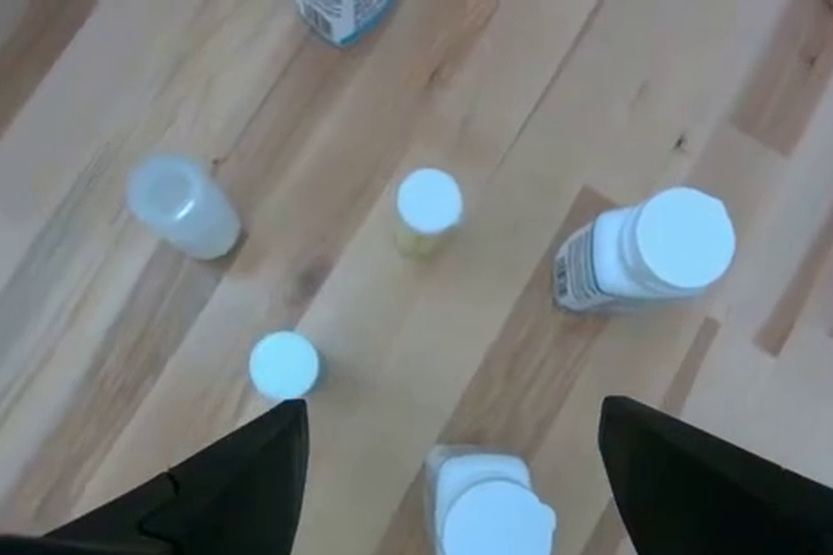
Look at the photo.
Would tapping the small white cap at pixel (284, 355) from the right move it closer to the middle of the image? No
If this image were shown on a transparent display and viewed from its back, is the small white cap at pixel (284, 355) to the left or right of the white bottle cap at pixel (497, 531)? Right
